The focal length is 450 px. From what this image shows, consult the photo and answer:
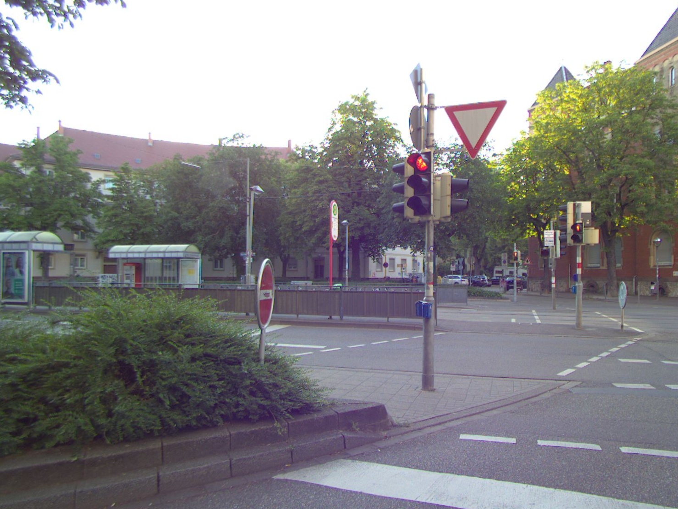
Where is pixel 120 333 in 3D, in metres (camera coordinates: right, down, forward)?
(-1.91, 0.67, 4.16)

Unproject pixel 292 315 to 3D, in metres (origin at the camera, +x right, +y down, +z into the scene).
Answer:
(-1.39, 1.77, 13.82)

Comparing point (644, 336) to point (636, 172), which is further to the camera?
point (636, 172)

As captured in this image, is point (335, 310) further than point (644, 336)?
Yes

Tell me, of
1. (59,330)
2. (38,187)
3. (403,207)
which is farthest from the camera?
(38,187)

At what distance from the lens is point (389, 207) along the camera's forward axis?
6.23 metres

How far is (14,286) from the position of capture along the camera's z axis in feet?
59.2

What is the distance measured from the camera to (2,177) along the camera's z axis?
4384cm

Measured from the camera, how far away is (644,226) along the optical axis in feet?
103

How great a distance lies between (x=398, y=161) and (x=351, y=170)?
3011 centimetres

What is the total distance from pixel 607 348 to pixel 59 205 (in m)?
50.1

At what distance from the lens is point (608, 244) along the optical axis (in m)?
30.7

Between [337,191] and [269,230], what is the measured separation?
9.58 metres

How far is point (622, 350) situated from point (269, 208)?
38615 mm

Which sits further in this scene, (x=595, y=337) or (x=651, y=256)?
(x=651, y=256)

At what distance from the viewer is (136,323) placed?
407 centimetres

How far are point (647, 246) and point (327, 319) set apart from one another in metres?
29.0

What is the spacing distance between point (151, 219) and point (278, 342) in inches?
1488

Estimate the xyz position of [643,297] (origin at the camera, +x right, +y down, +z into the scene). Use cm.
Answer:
(1884, 254, 2650)

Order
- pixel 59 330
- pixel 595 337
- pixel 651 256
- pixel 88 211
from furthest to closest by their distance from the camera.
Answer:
pixel 88 211
pixel 651 256
pixel 595 337
pixel 59 330

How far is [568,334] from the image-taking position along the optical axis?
10.5 m

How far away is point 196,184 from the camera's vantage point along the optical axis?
138 ft

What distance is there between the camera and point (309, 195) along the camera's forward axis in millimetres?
34624
